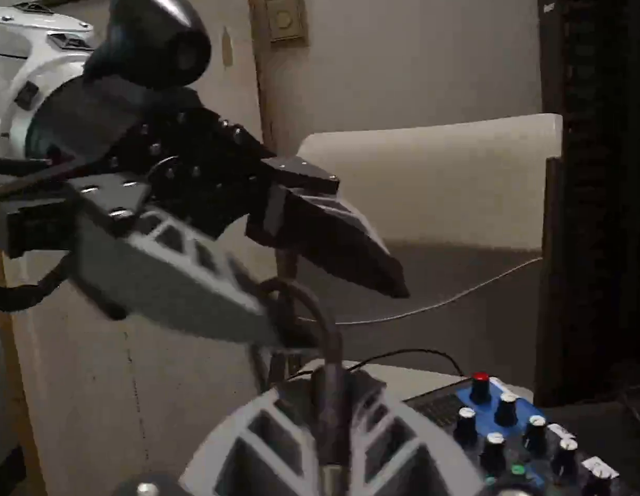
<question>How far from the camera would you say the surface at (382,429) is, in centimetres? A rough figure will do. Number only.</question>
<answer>9</answer>
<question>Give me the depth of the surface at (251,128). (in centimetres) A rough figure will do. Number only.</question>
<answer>99</answer>
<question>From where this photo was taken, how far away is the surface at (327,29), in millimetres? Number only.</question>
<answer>1057</answer>
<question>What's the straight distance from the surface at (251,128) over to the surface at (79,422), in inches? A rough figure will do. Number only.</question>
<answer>29</answer>
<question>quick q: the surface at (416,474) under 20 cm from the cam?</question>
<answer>yes</answer>
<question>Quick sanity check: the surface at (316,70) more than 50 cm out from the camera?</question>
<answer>yes</answer>
